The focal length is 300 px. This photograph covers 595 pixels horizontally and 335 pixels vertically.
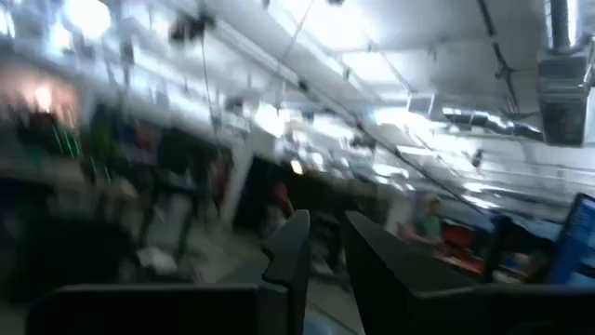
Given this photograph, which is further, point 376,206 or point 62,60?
point 376,206

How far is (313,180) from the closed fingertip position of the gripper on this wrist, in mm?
4675

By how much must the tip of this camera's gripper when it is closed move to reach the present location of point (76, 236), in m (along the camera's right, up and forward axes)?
(-0.914, -0.248, 1.097)

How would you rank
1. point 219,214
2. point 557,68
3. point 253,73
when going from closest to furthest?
point 557,68 → point 253,73 → point 219,214

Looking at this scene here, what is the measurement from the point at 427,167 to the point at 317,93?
2.226m

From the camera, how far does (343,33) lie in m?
2.928

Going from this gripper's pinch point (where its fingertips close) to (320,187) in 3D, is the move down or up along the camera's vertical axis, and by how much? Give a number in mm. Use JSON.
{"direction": "down", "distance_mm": 245}

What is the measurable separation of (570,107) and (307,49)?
254.8 centimetres

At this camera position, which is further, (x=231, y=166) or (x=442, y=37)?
(x=231, y=166)

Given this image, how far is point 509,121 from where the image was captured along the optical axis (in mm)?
3470

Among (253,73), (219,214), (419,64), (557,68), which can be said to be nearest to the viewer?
(557,68)

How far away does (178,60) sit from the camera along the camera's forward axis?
12.086ft

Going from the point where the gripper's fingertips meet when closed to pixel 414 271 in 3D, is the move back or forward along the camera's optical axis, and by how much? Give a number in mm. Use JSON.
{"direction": "back", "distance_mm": 47}

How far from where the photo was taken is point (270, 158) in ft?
15.290

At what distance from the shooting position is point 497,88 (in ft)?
10.551

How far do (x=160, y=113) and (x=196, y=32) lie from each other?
122.8 centimetres

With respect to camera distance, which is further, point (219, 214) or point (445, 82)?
point (219, 214)

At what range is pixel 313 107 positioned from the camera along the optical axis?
14.125 feet

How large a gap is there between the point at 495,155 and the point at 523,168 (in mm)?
527

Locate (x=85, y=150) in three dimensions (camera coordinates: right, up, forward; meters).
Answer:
(-2.399, 0.229, 3.332)

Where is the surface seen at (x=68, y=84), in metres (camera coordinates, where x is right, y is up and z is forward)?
(-2.647, 0.989, 3.406)

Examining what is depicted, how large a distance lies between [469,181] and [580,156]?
136.3 cm

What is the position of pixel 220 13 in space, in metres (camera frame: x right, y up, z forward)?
(-0.787, 1.564, 2.979)

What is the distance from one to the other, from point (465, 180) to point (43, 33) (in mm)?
5954

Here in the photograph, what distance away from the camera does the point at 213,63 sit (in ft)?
12.081

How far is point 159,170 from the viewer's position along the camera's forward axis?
3.592 m

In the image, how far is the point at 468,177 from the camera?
484.1cm
